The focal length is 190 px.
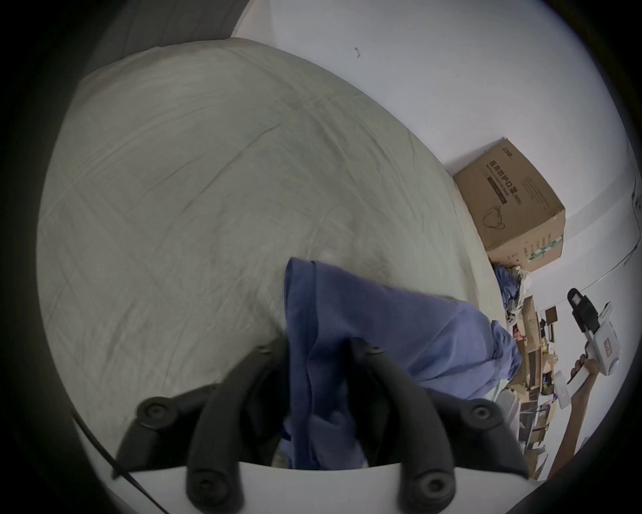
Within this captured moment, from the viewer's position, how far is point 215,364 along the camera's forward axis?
8.2 cm

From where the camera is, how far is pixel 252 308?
0.106 meters

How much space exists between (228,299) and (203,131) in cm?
16.3

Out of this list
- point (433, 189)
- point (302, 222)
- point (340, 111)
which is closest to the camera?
point (302, 222)

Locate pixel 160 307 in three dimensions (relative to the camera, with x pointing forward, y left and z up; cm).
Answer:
(7.7, 8.8, -2.7)

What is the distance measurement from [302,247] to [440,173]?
82.9cm

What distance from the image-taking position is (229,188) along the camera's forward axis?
129 millimetres

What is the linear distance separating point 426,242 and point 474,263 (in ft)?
1.034

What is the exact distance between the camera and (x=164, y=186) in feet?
0.328

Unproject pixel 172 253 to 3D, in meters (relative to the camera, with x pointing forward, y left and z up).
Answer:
(0.091, 0.090, 0.003)

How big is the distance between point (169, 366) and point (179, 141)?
0.175 metres

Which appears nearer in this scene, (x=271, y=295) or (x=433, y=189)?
(x=271, y=295)

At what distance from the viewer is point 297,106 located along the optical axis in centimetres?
24.3

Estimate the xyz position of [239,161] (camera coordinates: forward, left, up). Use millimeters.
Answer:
(143, 72, 85)

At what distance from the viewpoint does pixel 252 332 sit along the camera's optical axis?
100 mm

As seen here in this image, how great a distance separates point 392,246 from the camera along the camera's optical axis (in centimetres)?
21.0

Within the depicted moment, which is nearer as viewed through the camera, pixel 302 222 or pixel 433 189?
pixel 302 222

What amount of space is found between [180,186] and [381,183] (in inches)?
10.03

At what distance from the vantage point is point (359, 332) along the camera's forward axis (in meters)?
0.123

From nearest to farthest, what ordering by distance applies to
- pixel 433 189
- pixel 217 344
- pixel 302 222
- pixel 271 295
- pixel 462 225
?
pixel 217 344 → pixel 271 295 → pixel 302 222 → pixel 433 189 → pixel 462 225

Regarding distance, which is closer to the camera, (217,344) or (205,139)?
(217,344)

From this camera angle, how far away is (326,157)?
0.702 ft

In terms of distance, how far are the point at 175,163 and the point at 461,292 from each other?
443 millimetres
